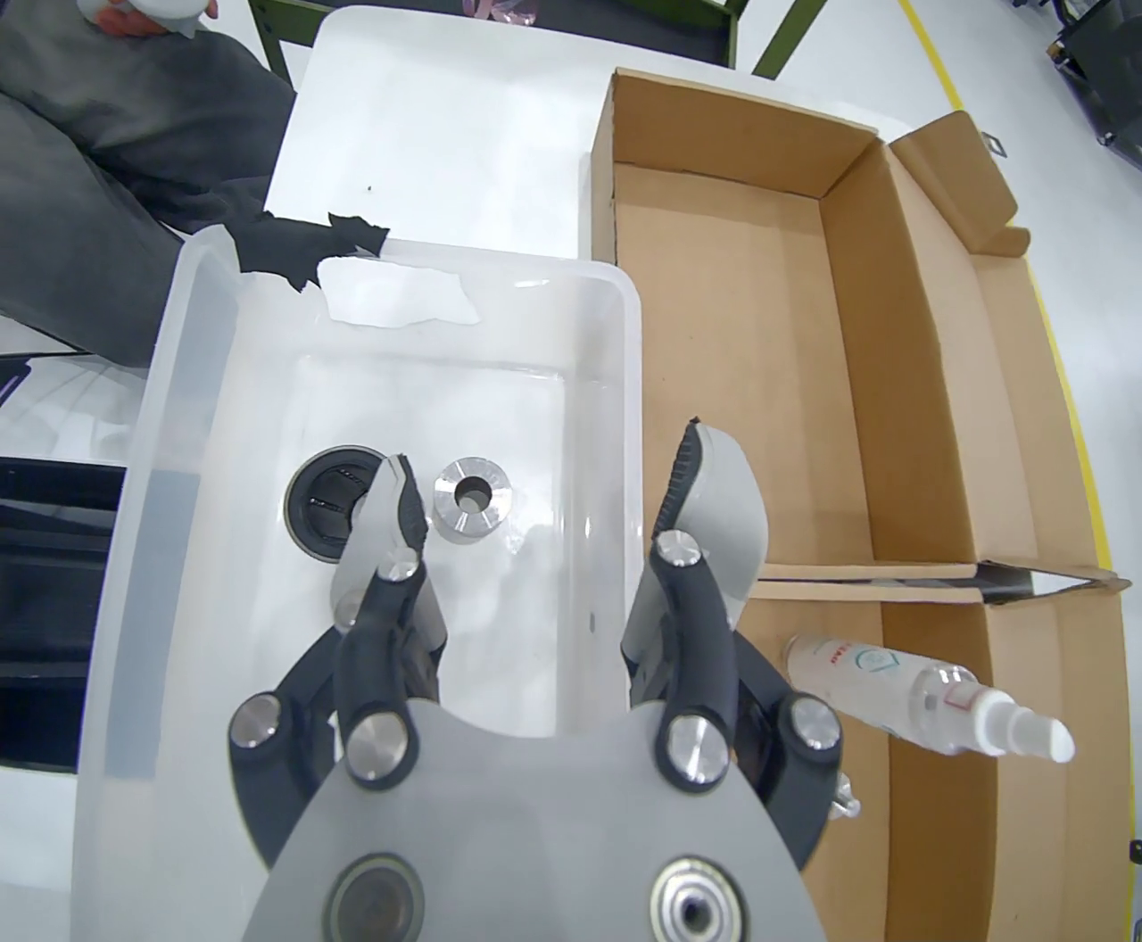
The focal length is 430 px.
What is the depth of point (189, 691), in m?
0.212
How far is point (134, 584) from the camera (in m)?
0.142
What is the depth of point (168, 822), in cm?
19.6
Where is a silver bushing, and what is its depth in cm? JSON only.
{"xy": [471, 499], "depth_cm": 22.3}
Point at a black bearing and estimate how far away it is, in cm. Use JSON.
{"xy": [327, 514], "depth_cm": 20.1}
